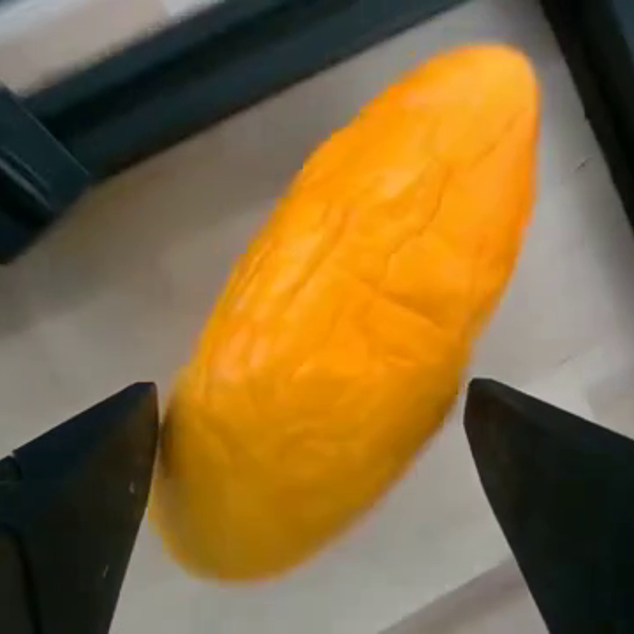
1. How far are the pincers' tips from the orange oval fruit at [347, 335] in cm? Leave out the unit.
2.0
